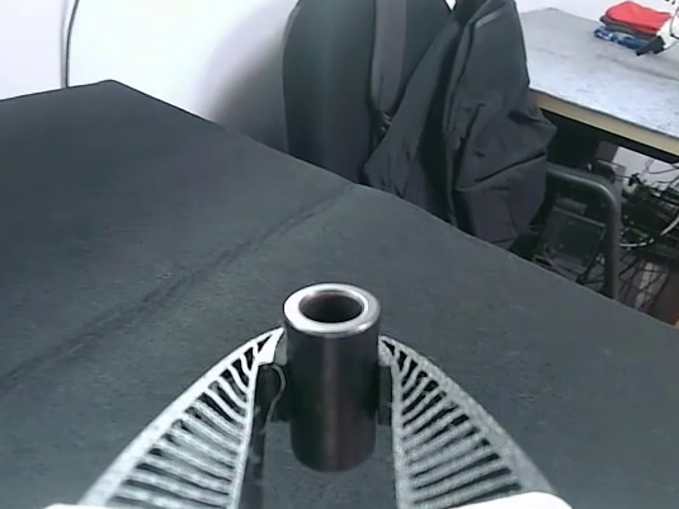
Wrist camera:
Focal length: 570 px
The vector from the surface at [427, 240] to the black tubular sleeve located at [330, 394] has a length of 35.7 cm.
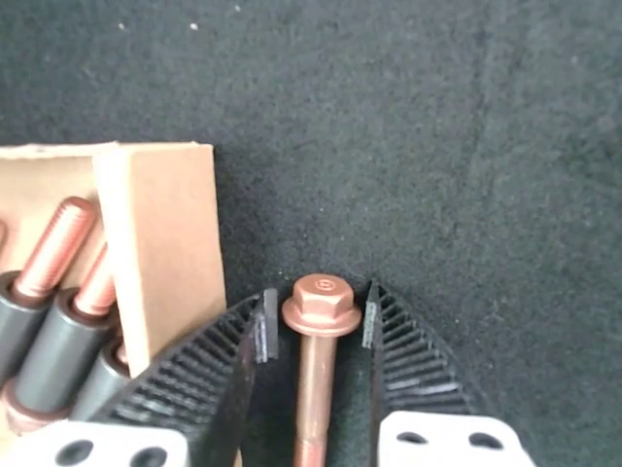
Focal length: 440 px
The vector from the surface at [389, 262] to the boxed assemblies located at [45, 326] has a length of 10.9 cm.
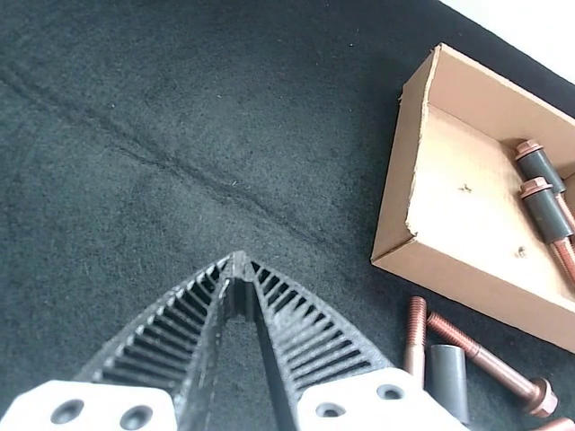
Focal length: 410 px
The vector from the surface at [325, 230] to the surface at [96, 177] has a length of 13.5 cm.
